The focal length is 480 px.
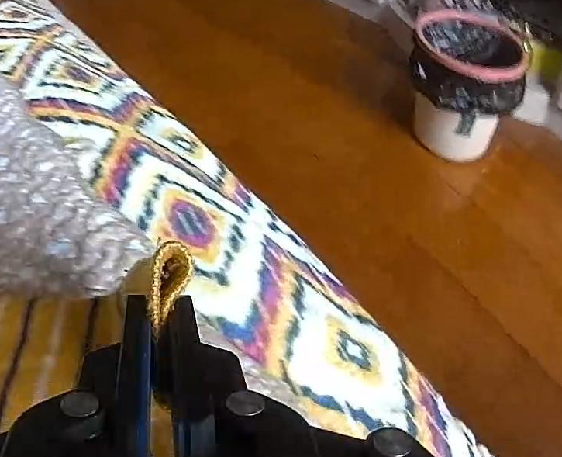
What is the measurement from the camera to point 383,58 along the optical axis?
1374mm

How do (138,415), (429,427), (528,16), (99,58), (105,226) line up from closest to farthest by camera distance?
1. (138,415)
2. (429,427)
3. (105,226)
4. (99,58)
5. (528,16)

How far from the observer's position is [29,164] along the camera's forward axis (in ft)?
1.049

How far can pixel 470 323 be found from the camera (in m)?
0.869

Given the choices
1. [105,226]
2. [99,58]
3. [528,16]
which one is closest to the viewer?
[105,226]

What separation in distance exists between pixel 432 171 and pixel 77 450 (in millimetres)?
1118

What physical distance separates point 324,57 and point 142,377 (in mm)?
1420

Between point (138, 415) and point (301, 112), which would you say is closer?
point (138, 415)

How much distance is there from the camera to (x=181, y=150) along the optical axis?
35.9 cm

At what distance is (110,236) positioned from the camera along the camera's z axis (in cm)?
28.3

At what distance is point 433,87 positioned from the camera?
987 millimetres

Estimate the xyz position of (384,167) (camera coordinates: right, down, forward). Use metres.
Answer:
(0.249, -0.139, 1.114)

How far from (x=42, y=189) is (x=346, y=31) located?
54.25 inches

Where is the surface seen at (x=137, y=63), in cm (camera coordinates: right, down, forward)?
(-44.9, -53.5, 142.1)

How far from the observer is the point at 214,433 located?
0.079m

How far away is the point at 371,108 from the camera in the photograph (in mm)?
1238

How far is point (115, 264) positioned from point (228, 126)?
3.247 feet

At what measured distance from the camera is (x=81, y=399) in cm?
7.5

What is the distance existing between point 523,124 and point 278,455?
134.6 cm

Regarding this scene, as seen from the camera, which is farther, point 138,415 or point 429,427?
point 429,427

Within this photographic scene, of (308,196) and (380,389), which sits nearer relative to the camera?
(380,389)

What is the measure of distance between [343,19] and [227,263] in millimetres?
1459

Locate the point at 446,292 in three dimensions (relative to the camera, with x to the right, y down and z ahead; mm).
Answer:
(336, 130, 912)
